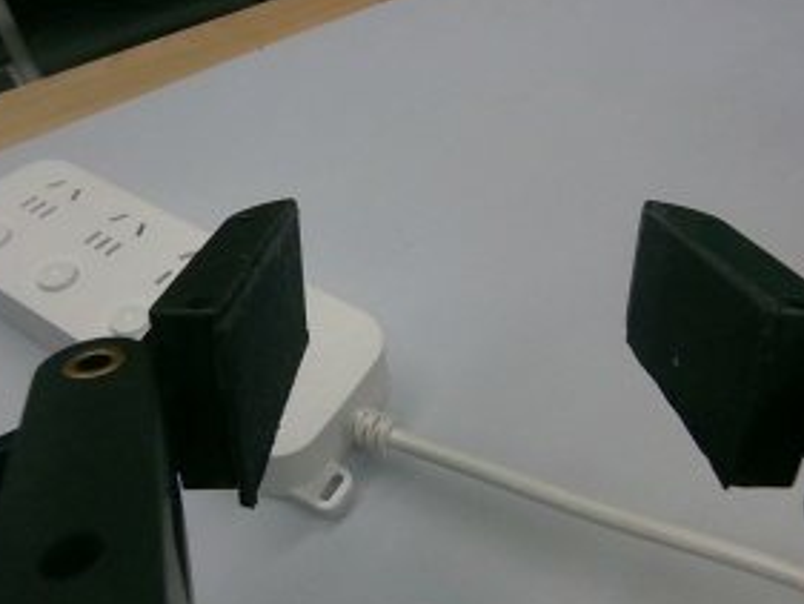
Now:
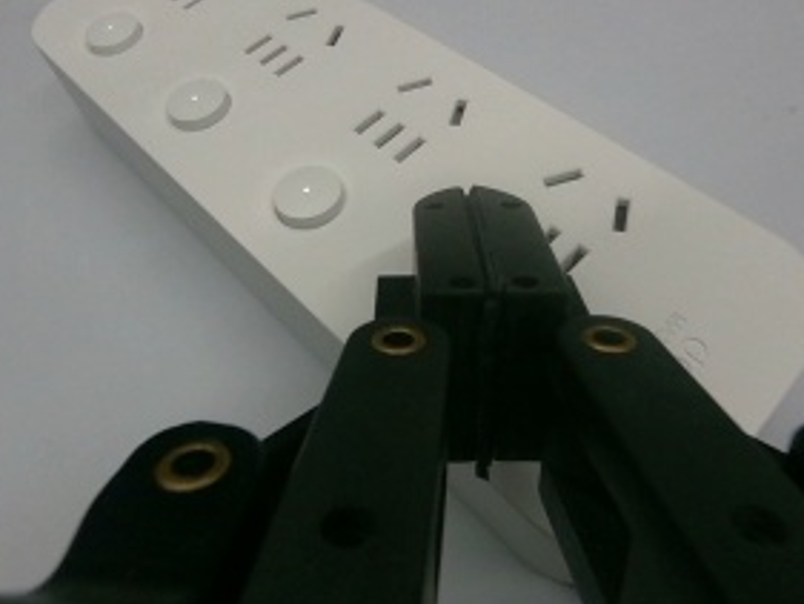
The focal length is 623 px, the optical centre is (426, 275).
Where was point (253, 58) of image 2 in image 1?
[90, 246]
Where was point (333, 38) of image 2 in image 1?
[139, 231]
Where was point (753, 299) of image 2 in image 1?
[352, 342]
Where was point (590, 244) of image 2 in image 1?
hidden
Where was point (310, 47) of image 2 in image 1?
[126, 237]
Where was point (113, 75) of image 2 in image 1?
out of view
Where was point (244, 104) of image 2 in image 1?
[87, 273]
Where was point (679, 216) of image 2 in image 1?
[322, 309]
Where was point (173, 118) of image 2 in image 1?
[42, 285]
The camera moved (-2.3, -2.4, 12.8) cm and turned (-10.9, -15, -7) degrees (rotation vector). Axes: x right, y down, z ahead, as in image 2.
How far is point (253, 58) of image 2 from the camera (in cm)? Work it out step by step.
Match in image 1: (90, 246)
Lens distortion: small
Corrected for the turn = (90, 246) rotated by (10.9, 15, 7) degrees = (284, 104)
Parallax in y = 104 - 58 = 46 px
Pixels from centre = 104 - 275 = -171 px
Depth = (focal length * move down - pixels from centre * move ahead) / parallax = (623 * (-2.4) - (-171) * 12.8) / 46 = (-1495.2 - (-2188.8)) / 46 = 693.6 / 46 = 15.1 cm
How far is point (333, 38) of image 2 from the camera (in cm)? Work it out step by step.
Match in image 1: (139, 231)
Lens distortion: small
Corrected for the turn = (139, 231) rotated by (10.9, 15, 7) degrees = (327, 93)
Parallax in y = 93 - 38 = 55 px
Pixels from centre = 93 - 275 = -182 px
Depth = (focal length * move down - pixels from centre * move ahead) / parallax = (623 * (-2.4) - (-182) * 12.8) / 55 = (-1495.2 - (-2329.6)) / 55 = 834.4 / 55 = 15.2 cm
